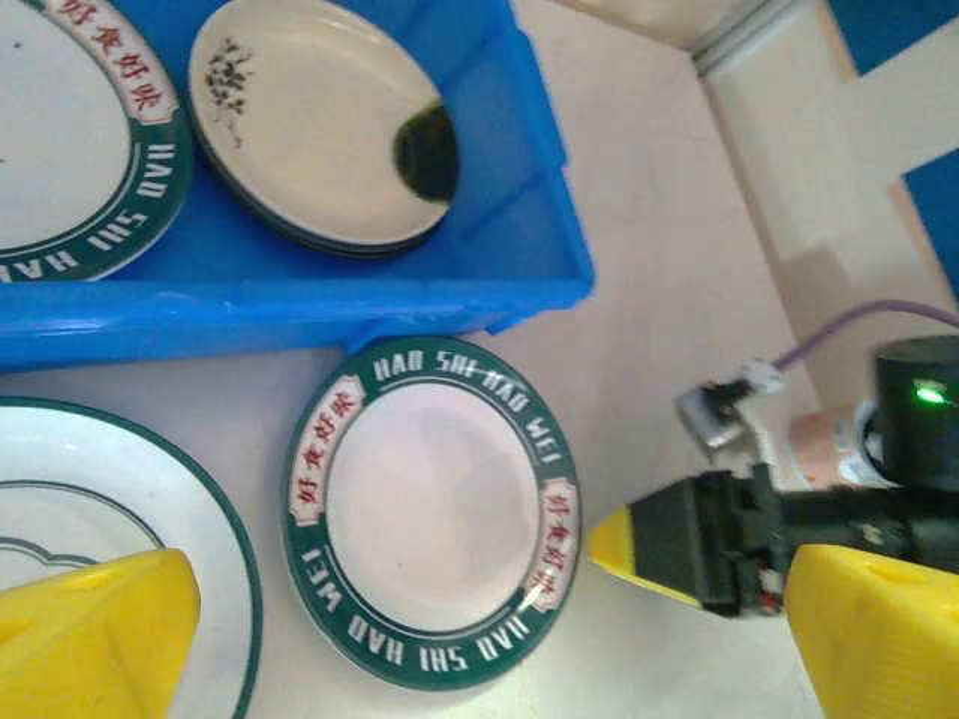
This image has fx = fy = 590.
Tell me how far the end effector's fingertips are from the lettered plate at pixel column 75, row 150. 28 cm
